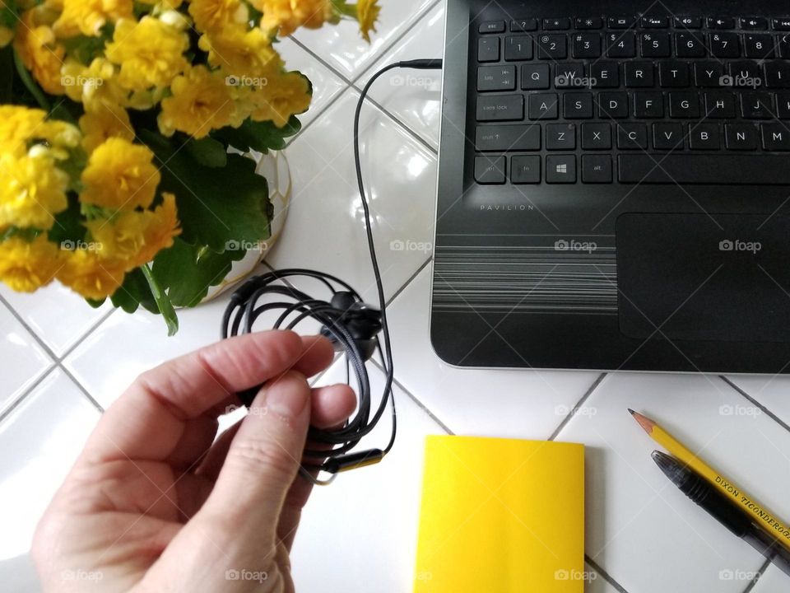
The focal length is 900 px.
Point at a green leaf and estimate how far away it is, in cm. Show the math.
Pixel: (214, 196)
Edges: (138, 135), (268, 237)
Span in pixels = √((268 − 138)² + (237 − 135)²) = 165 px
Actual span ≈ 6.9 cm
Distance = focal length × actual span / span in pixels = 900 × 6.9 / 165 = 37.6 cm
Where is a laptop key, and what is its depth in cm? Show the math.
Pixel: (507, 137)
Edges: (475, 138), (540, 137)
Span in pixels = √((540 − 475)² + (138 − 137)²) = 65 px
Actual span ≈ 3.4 cm
Distance = focal length × actual span / span in pixels = 900 × 3.4 / 65 = 47.1 cm
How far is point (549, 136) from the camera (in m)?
0.469
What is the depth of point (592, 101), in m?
0.470
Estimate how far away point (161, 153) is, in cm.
35.6
